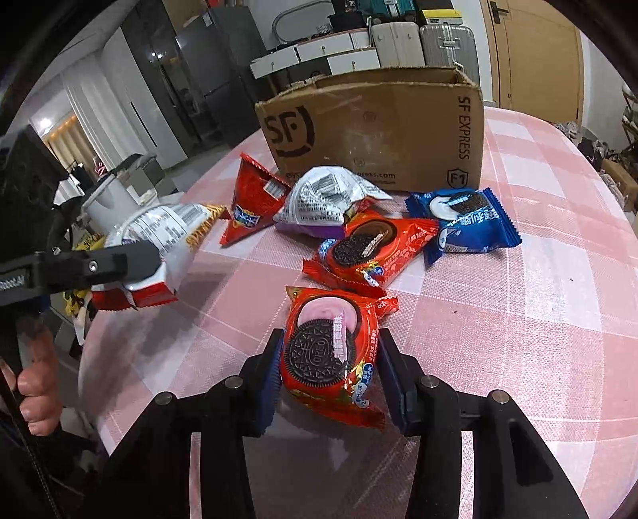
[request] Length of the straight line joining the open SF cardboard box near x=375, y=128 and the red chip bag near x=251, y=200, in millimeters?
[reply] That's roughly 140 millimeters.
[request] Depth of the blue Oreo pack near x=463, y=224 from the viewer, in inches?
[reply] I'd say 6.2 inches.
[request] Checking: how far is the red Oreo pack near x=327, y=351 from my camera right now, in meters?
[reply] Close to 0.098 meters.
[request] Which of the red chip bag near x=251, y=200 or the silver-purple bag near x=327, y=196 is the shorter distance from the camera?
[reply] The silver-purple bag is nearer the lens.
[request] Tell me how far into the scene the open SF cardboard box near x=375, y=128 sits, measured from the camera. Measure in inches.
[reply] 7.4 inches.
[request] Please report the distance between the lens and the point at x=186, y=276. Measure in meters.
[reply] I'd estimate 0.255 meters.
